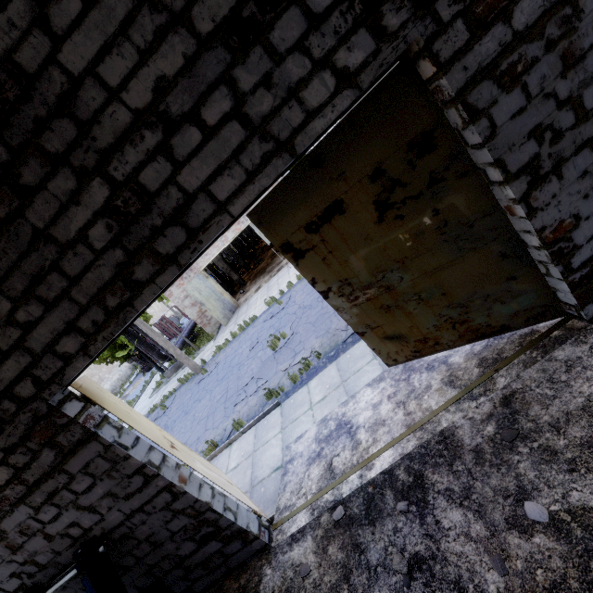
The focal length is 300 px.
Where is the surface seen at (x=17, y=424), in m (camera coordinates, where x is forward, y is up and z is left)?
(3.64, -1.58, 3.43)

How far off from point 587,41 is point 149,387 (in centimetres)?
2927

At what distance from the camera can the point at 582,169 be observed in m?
3.09

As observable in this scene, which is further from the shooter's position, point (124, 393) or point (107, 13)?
point (124, 393)

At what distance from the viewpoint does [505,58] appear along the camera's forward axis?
2.72 m

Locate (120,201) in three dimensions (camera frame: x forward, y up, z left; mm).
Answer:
(2900, 929, 1718)

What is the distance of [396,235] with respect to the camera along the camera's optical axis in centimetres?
408

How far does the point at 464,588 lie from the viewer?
9.33ft

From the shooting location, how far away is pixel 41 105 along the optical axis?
2604mm

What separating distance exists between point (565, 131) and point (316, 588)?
5985mm

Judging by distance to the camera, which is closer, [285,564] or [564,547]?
[564,547]

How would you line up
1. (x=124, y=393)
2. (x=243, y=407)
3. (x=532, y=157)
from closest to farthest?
(x=532, y=157)
(x=243, y=407)
(x=124, y=393)

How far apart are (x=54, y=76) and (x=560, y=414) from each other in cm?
596

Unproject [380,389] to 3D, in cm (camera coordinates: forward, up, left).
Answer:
(592, -186, -167)

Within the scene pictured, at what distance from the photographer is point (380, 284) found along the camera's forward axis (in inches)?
183

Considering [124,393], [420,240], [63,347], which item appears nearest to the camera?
[63,347]

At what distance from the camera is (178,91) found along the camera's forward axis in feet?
8.66

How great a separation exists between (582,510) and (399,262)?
10.2 feet

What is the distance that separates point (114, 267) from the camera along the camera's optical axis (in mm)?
3104

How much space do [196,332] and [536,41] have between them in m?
26.8

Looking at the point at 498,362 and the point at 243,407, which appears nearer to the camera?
the point at 498,362

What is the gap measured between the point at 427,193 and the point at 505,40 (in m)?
1.44

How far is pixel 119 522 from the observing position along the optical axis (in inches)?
169
